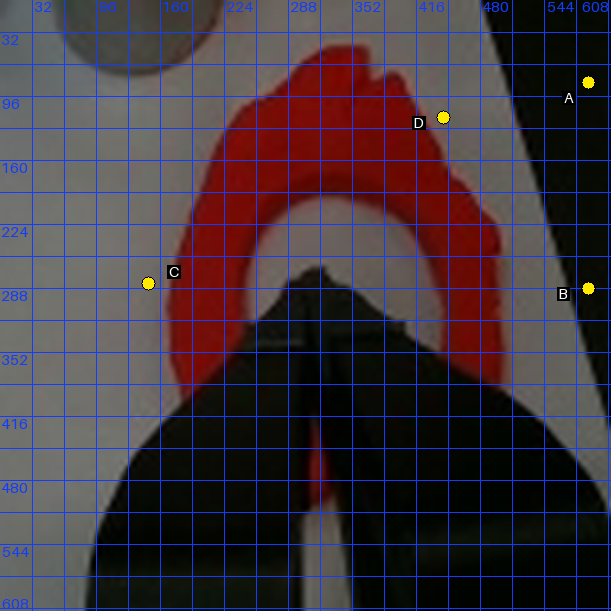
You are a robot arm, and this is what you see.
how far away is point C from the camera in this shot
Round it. 9 inches
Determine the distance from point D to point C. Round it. 4 inches
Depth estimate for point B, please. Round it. 9 inches
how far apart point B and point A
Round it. 2 inches
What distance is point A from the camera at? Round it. 10 inches
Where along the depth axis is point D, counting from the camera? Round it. 9 inches
